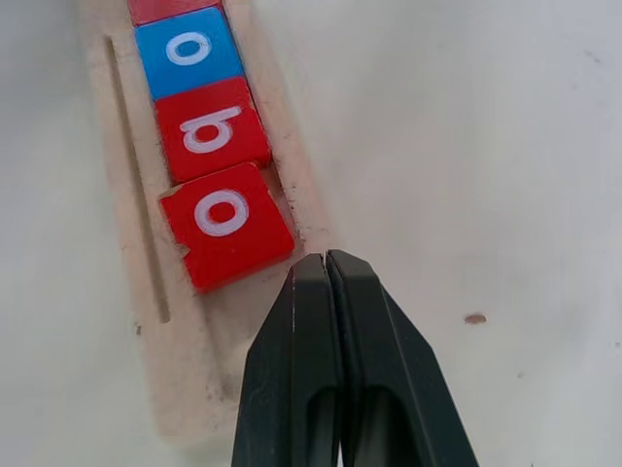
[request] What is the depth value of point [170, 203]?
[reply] 10.8 cm
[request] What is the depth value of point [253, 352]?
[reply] 6.8 cm
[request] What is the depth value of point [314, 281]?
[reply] 7.8 cm
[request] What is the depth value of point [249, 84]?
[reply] 12.7 cm
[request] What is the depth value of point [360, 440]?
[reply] 6.0 cm
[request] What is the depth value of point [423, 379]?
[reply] 6.0 cm
